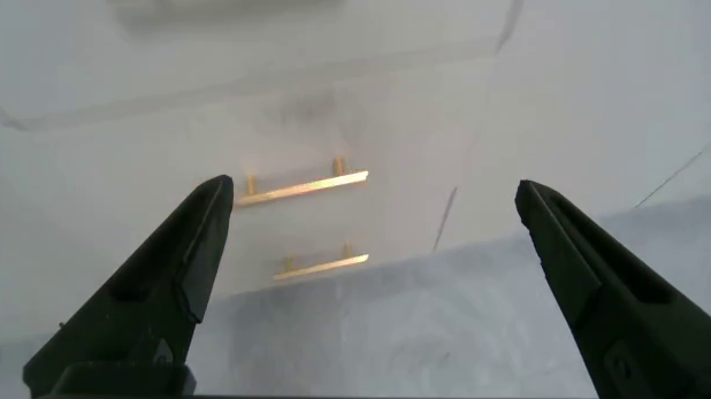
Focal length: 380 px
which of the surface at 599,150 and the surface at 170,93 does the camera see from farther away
The surface at 599,150
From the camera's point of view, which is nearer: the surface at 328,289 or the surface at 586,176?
The surface at 586,176
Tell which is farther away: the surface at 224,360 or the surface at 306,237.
The surface at 224,360
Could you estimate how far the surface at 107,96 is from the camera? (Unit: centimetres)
26.7 cm
